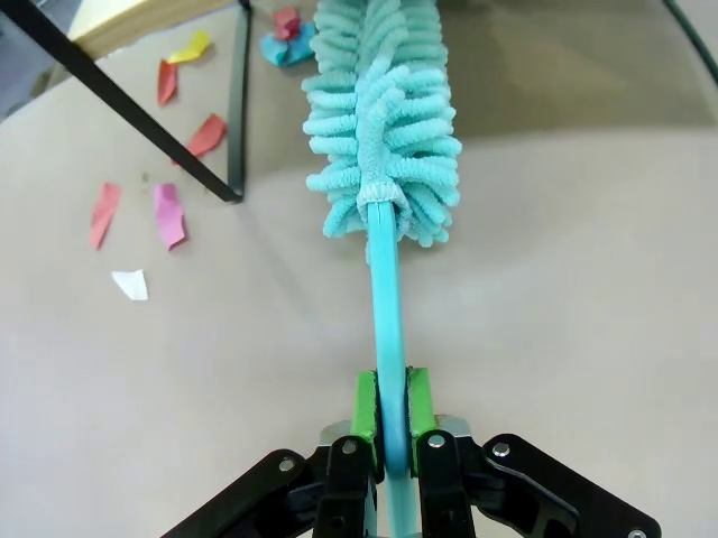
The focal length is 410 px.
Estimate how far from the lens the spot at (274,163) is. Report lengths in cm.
about 25.3cm
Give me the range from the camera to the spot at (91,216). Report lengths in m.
about 0.271m
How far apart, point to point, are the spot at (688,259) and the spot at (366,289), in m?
about 0.206m
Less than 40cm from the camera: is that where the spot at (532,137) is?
yes
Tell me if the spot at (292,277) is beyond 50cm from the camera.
no
